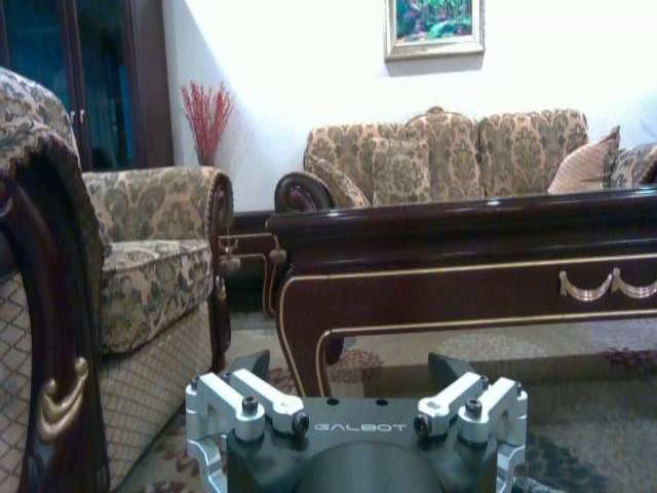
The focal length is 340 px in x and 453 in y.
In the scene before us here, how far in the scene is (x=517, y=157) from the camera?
2.326 metres

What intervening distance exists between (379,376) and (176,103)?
243.3 centimetres

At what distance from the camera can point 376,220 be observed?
690mm

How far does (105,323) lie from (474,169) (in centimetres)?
230.1

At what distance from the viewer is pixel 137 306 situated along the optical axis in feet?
2.609

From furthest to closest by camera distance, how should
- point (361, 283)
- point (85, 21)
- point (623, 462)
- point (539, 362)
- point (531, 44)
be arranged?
point (531, 44) > point (85, 21) > point (539, 362) > point (623, 462) > point (361, 283)

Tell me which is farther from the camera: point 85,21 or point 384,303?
point 85,21

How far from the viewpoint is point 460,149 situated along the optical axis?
2388 mm

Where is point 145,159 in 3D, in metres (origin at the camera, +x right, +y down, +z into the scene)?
(-1.373, -0.487, 2.429)

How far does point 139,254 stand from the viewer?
87.5 centimetres

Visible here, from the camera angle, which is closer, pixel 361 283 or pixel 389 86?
pixel 361 283

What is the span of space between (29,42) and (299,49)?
1934mm

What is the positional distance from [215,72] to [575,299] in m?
2.751

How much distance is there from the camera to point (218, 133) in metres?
2.655

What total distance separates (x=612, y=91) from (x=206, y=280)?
3.160m

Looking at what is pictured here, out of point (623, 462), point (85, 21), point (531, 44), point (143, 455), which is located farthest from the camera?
point (531, 44)

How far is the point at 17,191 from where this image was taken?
52.3 cm

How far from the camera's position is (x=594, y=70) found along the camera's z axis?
2586 millimetres

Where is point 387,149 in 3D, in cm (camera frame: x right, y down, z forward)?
(37.8, -51.0, 228.4)

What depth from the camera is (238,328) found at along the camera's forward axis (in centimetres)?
188.5

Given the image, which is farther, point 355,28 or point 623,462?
point 355,28

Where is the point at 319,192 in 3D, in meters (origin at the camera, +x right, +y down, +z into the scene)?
(-0.071, -0.233, 1.853)

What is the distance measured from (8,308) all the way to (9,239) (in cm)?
10.0
